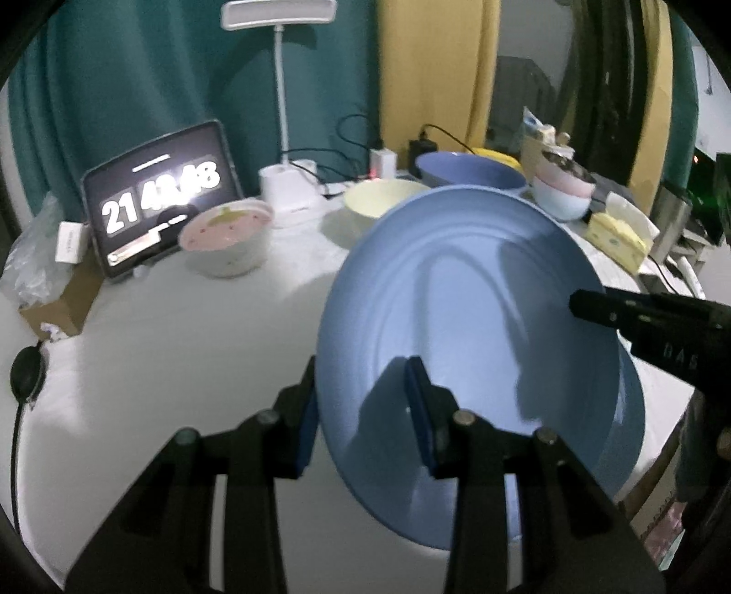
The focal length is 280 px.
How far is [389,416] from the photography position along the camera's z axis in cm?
11.6

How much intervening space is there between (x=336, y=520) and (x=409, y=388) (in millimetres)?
111

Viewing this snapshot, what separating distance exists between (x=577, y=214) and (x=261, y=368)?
1.720ft

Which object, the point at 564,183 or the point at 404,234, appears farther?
the point at 564,183

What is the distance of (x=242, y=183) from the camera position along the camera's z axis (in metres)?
0.448

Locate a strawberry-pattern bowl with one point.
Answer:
(226, 240)

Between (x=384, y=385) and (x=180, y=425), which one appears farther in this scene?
(x=180, y=425)

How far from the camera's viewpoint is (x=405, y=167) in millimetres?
498

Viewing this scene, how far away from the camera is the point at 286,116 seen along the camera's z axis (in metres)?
0.366

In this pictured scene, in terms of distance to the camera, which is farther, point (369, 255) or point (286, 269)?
point (286, 269)

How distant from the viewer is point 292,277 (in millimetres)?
309

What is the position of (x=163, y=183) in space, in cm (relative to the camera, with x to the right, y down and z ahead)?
(-29.3, -16.4, 31.1)

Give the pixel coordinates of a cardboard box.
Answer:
[64,297]

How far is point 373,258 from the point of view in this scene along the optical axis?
125mm

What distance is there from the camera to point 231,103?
0.340 metres

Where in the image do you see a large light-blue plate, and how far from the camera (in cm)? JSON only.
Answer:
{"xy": [475, 329], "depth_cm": 14.4}

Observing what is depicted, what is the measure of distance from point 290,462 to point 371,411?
5.2 centimetres

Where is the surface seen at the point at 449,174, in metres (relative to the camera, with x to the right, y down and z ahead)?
(0.140, -0.196, 0.413)

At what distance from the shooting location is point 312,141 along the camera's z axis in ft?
1.387

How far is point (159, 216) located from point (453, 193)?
392 millimetres
